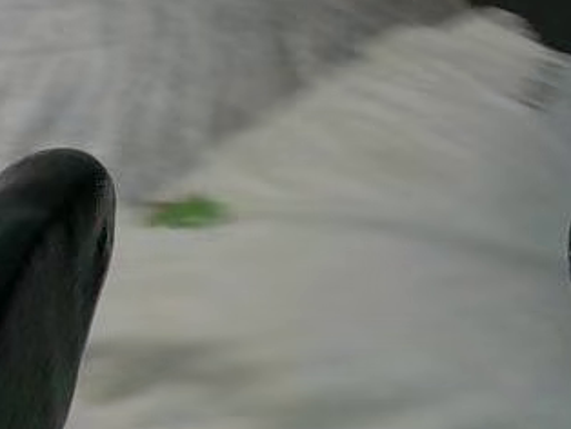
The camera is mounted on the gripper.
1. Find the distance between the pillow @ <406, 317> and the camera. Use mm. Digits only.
330
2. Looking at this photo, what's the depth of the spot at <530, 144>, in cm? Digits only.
45.5
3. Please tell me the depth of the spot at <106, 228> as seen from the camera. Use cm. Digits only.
10.3
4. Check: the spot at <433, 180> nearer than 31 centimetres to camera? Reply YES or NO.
NO
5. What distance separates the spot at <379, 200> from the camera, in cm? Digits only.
38.2
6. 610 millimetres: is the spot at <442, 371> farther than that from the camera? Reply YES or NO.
NO
